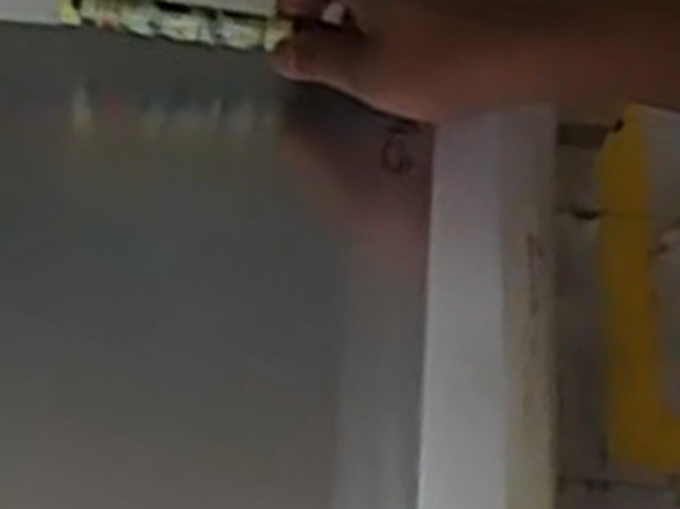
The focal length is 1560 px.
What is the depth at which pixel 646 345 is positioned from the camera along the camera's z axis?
4.977ft

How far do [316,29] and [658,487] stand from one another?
90.5 centimetres

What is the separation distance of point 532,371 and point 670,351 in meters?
0.938

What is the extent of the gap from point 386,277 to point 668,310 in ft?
2.896

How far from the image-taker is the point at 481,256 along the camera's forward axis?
62.5 cm

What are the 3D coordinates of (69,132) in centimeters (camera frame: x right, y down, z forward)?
(-12.2, -5.5, 69.6)

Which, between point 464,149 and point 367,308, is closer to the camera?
point 464,149

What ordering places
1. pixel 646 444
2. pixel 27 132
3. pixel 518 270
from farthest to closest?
pixel 646 444, pixel 27 132, pixel 518 270

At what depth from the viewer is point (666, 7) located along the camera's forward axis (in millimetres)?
536

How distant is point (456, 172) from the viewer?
0.636 meters

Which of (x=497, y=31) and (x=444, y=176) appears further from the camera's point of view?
(x=444, y=176)

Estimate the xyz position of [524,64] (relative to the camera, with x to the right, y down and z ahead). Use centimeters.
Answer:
(6.6, -6.8, 55.7)

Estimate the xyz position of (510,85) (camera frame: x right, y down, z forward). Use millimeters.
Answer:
(61, -61, 564)

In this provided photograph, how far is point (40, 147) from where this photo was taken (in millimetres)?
707

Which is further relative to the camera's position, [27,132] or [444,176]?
[27,132]

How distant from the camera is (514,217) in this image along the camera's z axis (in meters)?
0.636

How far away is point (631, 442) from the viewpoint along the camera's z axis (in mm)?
1466

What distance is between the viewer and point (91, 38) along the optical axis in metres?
0.665

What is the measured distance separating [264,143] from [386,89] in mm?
111

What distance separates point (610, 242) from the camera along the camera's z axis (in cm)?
156.6

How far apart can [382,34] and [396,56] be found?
0.011m

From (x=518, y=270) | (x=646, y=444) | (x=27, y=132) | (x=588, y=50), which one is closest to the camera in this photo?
(x=588, y=50)

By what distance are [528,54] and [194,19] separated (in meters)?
0.152
